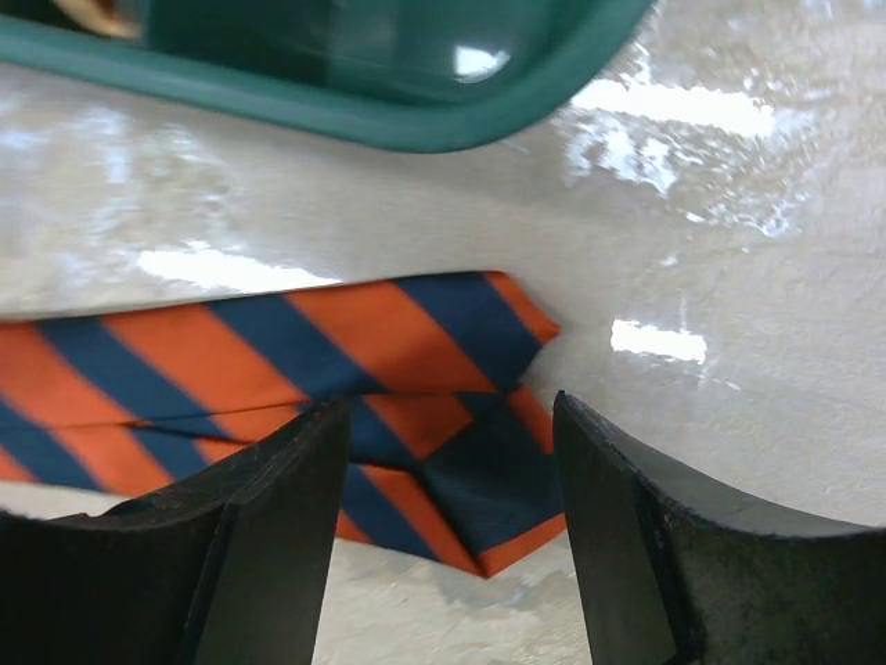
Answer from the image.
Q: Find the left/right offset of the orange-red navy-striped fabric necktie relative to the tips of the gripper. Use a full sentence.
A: Taken left-right from the claw, the orange-red navy-striped fabric necktie is located 10.4 cm left.
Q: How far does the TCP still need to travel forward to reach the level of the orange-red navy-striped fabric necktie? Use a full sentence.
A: The approach depth from the fingertips to the orange-red navy-striped fabric necktie is about 1.2 cm.
